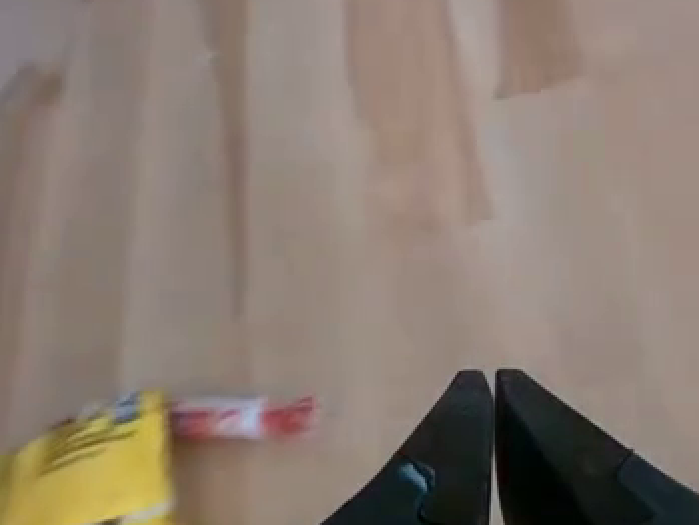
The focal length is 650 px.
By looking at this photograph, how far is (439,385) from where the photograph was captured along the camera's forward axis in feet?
0.616

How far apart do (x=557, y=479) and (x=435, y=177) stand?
16.5 centimetres

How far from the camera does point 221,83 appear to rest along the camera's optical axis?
0.282m

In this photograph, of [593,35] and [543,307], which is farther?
[593,35]

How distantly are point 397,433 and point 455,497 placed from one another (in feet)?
0.410

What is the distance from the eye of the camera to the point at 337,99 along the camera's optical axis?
0.256m

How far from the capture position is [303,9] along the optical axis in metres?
0.288

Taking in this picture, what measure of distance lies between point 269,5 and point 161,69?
54 mm

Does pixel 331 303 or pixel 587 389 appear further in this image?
pixel 331 303

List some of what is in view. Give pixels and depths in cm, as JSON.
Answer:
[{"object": "stick", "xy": [239, 415], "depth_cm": 19.4}, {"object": "yellow packet", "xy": [85, 469], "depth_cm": 19.3}]

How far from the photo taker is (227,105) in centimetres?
27.5

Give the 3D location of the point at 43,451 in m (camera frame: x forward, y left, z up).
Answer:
(0.204, 0.090, -0.056)

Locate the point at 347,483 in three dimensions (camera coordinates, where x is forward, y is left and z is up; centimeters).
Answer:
(18.4, 0.0, -6.3)

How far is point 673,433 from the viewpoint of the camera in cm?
15.9

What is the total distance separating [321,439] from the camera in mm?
193

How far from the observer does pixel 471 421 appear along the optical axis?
0.082m

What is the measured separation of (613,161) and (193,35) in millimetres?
195

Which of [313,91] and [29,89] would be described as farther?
[29,89]
